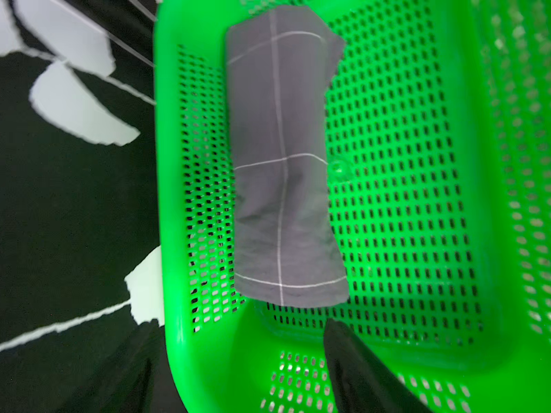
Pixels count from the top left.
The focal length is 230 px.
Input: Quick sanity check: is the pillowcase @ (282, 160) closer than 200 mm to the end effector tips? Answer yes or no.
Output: Yes.
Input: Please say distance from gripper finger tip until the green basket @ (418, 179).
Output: 179 mm.
